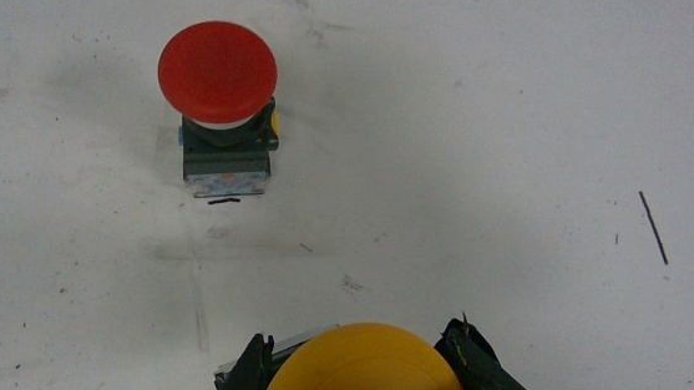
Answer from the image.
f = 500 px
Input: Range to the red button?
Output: 0.161 m
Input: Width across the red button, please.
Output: 0.038 m
